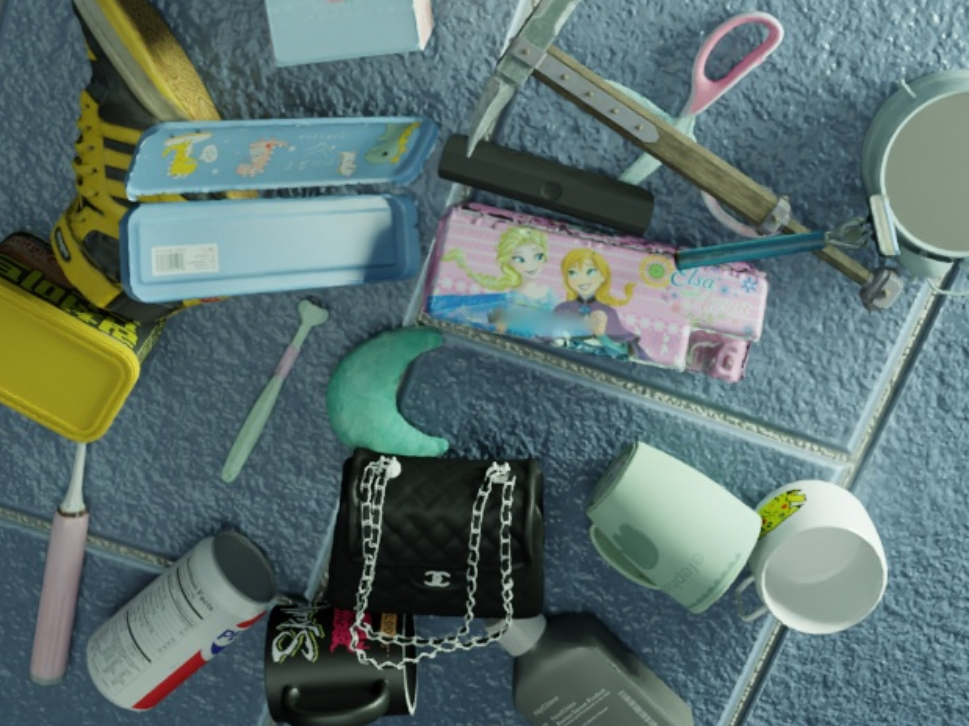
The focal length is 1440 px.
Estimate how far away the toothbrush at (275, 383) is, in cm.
101.8
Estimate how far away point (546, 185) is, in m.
0.964
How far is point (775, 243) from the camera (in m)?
0.929
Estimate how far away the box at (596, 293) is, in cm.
97.0
